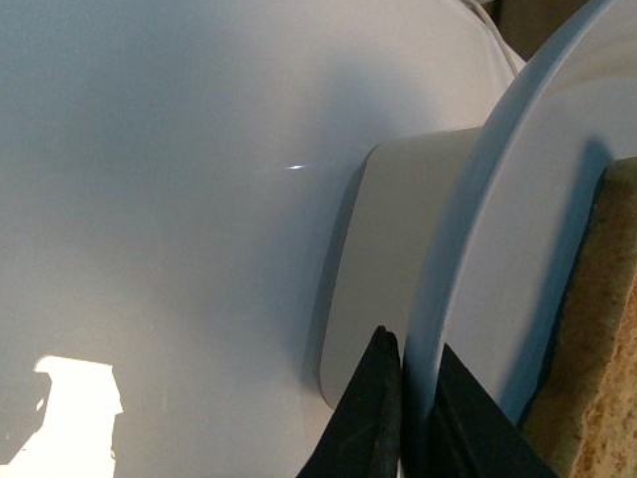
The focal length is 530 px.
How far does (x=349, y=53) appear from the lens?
46.5 centimetres

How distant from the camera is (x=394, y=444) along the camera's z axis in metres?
0.08

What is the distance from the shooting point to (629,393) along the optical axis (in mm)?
120

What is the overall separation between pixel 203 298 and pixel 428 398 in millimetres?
315

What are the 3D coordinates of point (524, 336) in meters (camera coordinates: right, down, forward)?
(0.049, 0.023, 0.123)

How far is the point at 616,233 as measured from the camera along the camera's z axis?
13.0cm

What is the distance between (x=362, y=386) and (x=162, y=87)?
34.2cm

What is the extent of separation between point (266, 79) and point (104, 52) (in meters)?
0.12

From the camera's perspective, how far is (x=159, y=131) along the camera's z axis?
372mm

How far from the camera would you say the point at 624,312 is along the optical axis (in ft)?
0.40

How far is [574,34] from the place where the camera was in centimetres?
8.9

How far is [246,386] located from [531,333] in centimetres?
30.3

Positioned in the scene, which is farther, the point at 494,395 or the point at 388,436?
the point at 494,395

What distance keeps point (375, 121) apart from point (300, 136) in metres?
0.08

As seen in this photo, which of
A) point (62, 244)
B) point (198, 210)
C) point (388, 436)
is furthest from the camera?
point (198, 210)

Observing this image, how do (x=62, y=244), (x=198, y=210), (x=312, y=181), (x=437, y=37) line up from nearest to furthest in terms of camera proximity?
(x=62, y=244) → (x=198, y=210) → (x=312, y=181) → (x=437, y=37)

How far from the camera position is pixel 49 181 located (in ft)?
1.09

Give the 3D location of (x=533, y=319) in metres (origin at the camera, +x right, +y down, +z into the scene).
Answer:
(0.052, 0.020, 0.124)

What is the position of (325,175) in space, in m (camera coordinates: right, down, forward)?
(0.007, -0.053, 0.445)

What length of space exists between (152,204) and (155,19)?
0.434 feet

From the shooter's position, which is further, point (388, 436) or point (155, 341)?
point (155, 341)

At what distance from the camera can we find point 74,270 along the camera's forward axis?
0.34 meters
